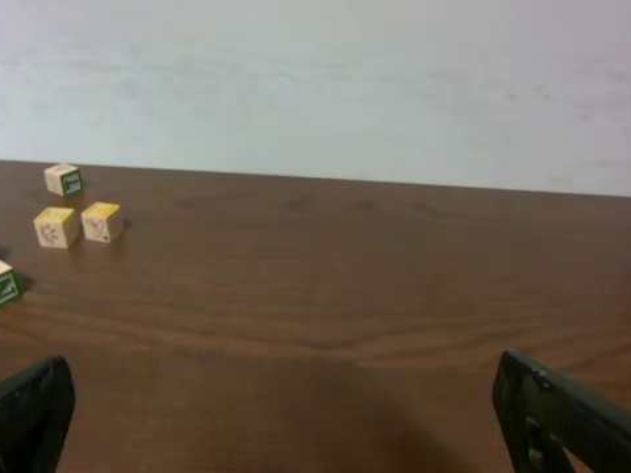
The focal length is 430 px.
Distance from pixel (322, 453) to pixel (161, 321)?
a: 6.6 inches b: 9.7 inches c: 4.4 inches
a
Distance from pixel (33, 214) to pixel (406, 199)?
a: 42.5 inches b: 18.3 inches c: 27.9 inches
b
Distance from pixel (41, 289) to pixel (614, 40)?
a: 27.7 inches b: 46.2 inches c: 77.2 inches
a
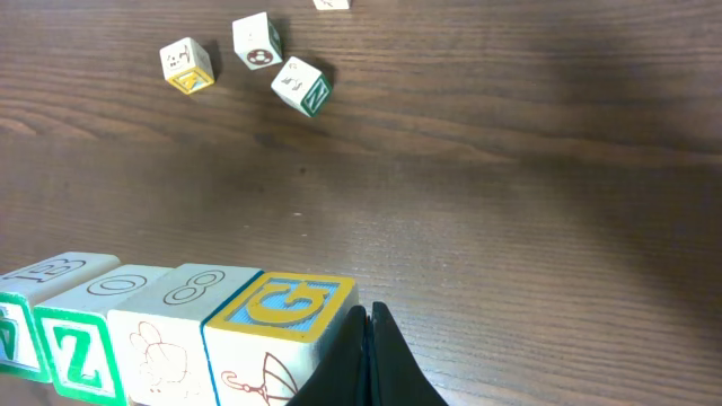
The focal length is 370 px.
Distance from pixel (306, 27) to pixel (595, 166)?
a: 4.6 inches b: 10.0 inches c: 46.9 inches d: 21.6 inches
b
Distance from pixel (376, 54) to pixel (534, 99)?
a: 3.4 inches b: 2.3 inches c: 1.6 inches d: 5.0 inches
d
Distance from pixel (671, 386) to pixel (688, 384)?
0.4 inches
